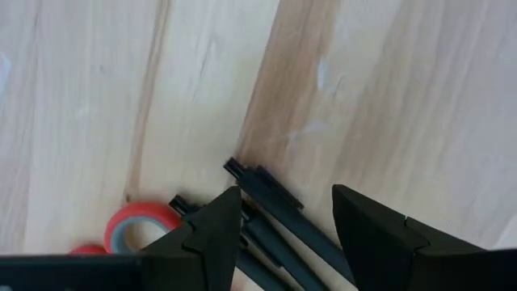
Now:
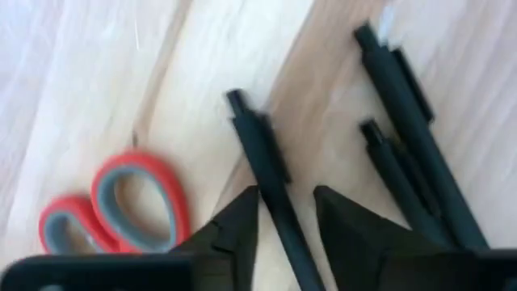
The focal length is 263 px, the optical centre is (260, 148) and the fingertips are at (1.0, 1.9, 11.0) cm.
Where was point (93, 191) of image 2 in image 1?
[105, 240]
